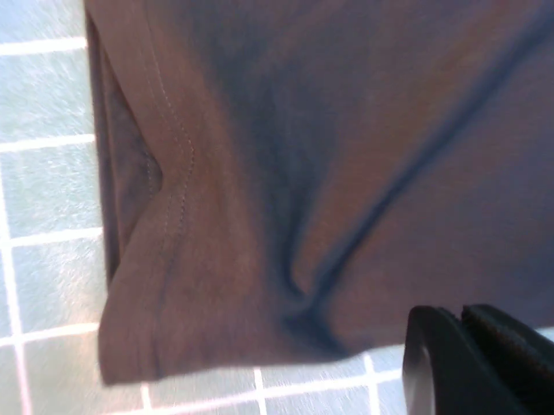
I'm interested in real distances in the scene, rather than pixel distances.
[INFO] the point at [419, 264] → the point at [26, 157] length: 16.9 cm.
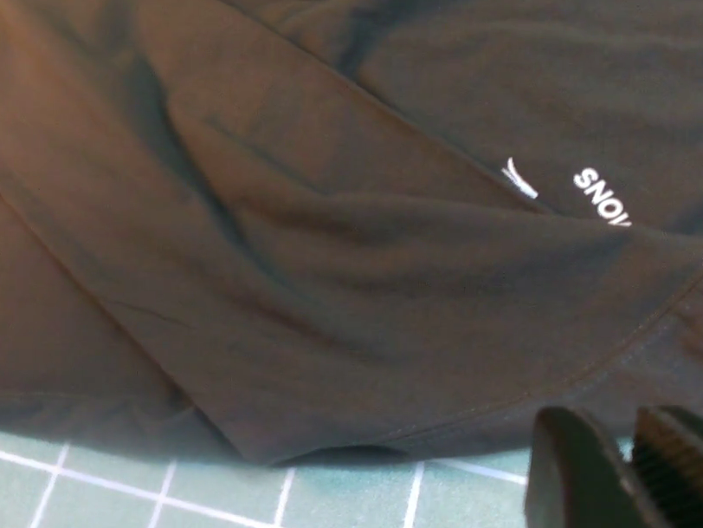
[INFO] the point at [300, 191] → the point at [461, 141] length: 7.5 cm.
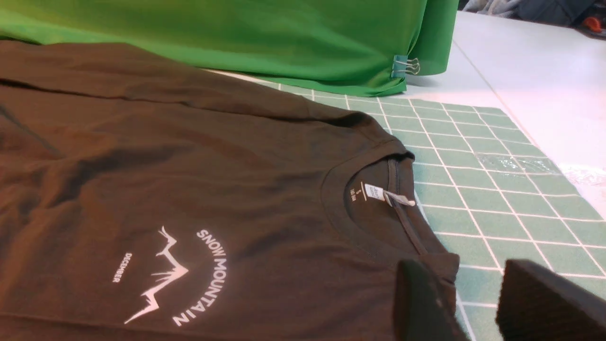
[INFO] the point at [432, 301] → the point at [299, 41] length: 54.9 cm.
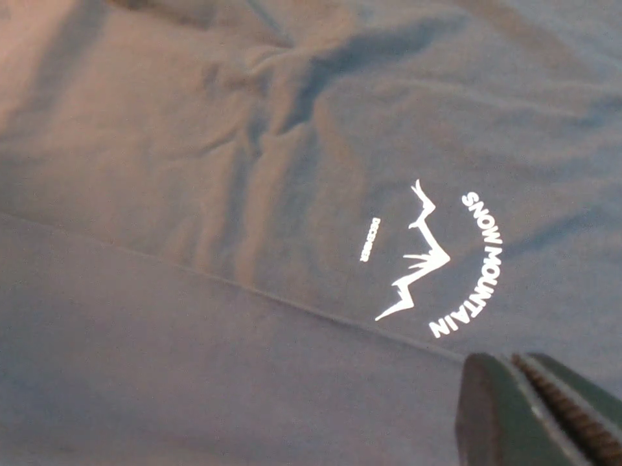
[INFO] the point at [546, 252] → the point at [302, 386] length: 15.4 cm.
